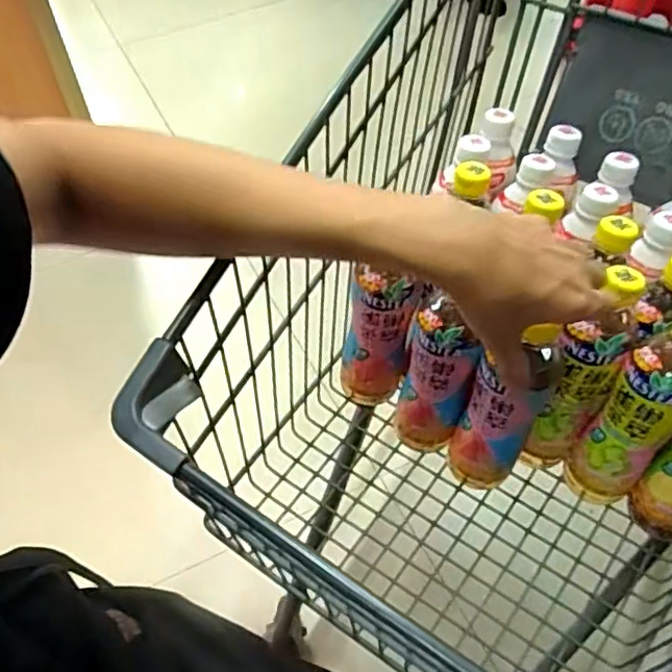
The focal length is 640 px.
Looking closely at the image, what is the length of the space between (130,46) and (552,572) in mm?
2547

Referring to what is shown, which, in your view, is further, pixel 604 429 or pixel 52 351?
pixel 52 351

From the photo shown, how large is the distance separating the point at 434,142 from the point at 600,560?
0.46 meters

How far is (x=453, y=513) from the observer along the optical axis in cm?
61.3

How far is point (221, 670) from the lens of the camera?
395 mm

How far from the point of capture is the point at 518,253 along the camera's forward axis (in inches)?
15.45

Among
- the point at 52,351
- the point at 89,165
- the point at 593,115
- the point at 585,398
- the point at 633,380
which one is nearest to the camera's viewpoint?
the point at 89,165

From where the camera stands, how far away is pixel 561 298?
40.3cm

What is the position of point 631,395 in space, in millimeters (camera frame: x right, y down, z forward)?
(243, 50, 531)

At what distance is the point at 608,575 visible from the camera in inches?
22.58

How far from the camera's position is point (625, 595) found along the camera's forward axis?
557mm

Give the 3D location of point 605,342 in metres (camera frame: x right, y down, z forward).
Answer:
(0.220, 0.007, 0.533)

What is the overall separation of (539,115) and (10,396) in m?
1.07

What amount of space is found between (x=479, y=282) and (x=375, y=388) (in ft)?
0.98

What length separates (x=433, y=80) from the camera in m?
0.66

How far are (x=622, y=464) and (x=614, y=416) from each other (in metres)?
0.05

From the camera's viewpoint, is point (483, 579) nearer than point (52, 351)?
Yes

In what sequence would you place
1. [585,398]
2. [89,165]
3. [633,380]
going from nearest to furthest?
[89,165] → [633,380] → [585,398]

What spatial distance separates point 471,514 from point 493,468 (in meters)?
0.06

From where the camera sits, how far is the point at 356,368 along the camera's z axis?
65.1 centimetres

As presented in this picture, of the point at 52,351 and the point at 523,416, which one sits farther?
the point at 52,351

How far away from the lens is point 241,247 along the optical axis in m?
0.40

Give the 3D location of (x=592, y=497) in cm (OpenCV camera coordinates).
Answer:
(25.4, 16.2, 62.9)
